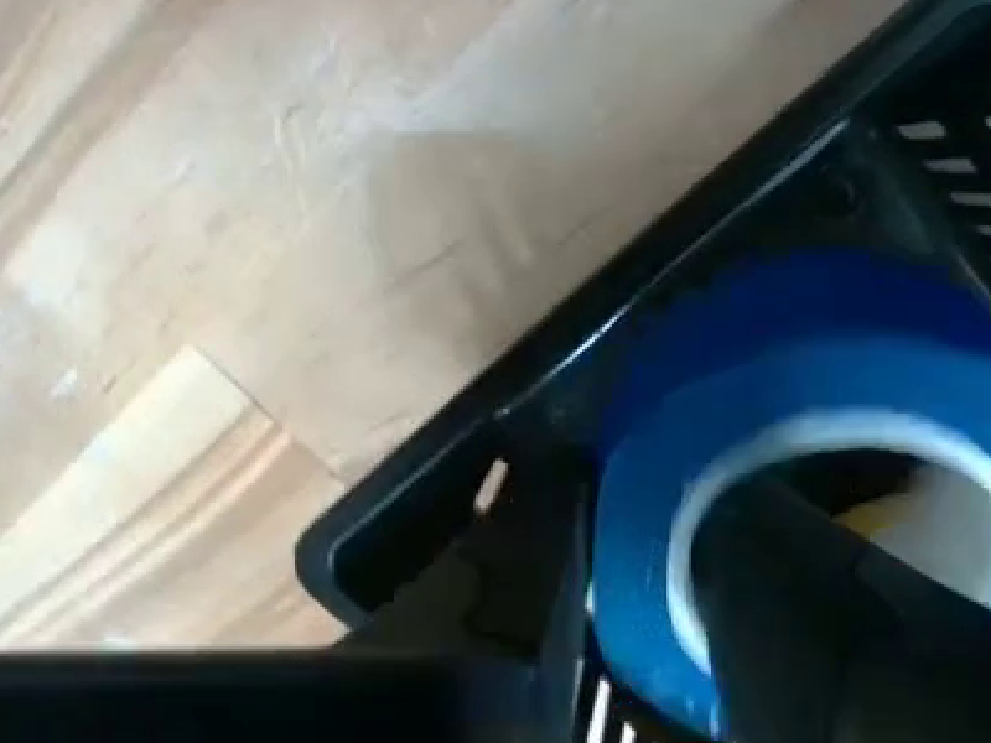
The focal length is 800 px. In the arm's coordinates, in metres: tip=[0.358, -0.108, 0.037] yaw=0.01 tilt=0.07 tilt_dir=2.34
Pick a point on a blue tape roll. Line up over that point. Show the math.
Blue tape roll: pixel (848, 434)
Where the gripper would land: (647, 469)
Error right in the image ≈ 0.019 m
Error up in the image ≈ 0.016 m
Image right, in the arm's axes = (cos(yaw), sin(yaw)) = (cos(0.01), sin(0.01)) = (1.000, 0.010)
Image up, in the arm's axes = (-sin(yaw), cos(yaw)) = (-0.010, 1.000)
Move = error right * image right + error up * image up = 0.019 * (1.000, 0.010) + 0.016 * (-0.010, 1.000) = (0.019, 0.016) m
New position = tip + move = (0.358, -0.108) + (0.019, 0.016) = (0.377, -0.092) m
Length of the move = sqrt(0.019^2 + 0.016^2) = 0.025 m
Lined up already (within 0.02 m)? 0.025 >= 0.02, so no
